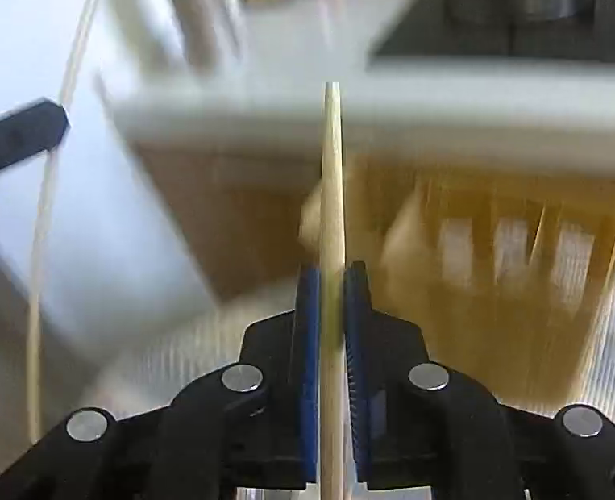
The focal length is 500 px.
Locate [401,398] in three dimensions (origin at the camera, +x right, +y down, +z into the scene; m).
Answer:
(0.015, 0.025, 0.078)

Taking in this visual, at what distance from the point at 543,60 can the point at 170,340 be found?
1.460ft

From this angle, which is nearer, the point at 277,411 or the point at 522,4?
the point at 277,411

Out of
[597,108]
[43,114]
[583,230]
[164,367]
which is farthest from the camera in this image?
[164,367]

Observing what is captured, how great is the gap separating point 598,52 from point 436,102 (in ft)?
0.62

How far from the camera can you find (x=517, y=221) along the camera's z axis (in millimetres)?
285

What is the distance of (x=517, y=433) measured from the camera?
0.07m

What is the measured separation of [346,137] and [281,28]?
11.49 inches

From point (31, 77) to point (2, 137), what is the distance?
462 mm

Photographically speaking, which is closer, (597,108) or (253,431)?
(253,431)

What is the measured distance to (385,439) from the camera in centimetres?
7.1

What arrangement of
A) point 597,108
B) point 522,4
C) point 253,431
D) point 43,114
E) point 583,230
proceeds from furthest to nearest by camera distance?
point 522,4
point 597,108
point 583,230
point 43,114
point 253,431

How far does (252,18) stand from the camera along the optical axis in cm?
72.4

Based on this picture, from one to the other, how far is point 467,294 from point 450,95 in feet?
0.76

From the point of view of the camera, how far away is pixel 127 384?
0.43 meters

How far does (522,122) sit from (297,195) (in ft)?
0.93

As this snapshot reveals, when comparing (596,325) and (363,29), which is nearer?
(596,325)

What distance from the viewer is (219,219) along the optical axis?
693 millimetres

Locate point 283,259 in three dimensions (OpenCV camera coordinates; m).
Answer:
(-0.034, 0.013, 0.695)

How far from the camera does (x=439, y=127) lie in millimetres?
406

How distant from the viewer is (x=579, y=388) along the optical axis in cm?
28.9

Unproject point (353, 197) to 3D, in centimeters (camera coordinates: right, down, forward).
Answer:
(3.0, -3.4, 32.0)

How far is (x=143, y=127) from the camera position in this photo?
1.966ft
